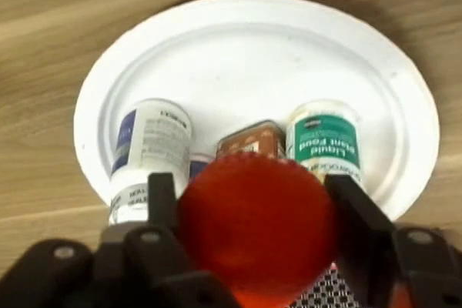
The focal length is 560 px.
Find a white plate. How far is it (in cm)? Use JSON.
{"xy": [246, 55], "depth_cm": 32.4}
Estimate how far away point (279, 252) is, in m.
0.14
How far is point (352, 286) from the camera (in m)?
0.15
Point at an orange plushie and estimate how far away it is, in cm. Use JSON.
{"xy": [258, 228], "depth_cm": 14.2}
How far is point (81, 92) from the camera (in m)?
0.34
